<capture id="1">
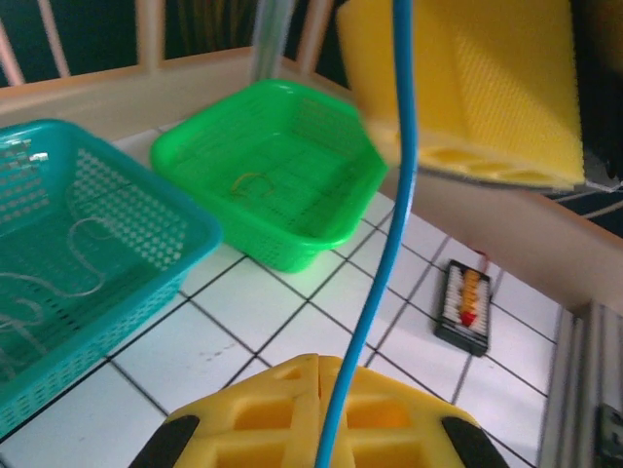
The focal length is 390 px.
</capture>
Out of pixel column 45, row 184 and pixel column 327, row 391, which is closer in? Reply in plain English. Weighing pixel column 45, row 184 against pixel column 327, row 391 for camera distance, the nearer is pixel column 327, row 391.
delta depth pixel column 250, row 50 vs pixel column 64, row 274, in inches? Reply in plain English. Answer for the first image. The distance from the camera to pixel column 250, row 50 exceeds that to pixel column 64, row 274 by 12.9 inches.
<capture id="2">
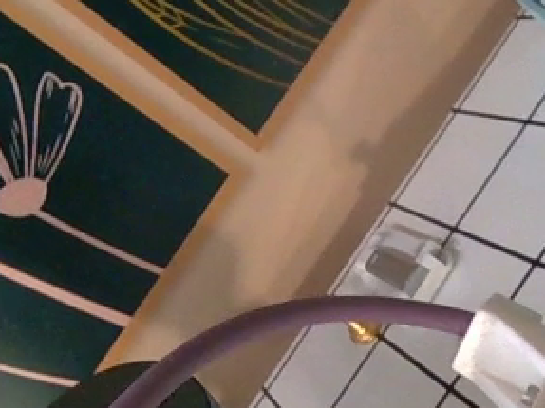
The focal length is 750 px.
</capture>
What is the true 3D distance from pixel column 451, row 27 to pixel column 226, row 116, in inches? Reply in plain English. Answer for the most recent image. Taking depth into account, pixel column 451, row 27 and pixel column 226, row 116 are 9.4 inches apart.
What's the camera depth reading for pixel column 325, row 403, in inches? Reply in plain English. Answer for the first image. The picture puts pixel column 325, row 403 at a depth of 2.7 inches.
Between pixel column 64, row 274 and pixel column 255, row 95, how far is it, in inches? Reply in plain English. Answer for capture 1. A straight line from pixel column 255, row 95 to pixel column 64, row 274 would be 15.6 inches long.
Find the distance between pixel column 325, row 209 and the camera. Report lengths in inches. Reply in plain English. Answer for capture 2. The camera sees pixel column 325, row 209 at a depth of 28.8 inches.
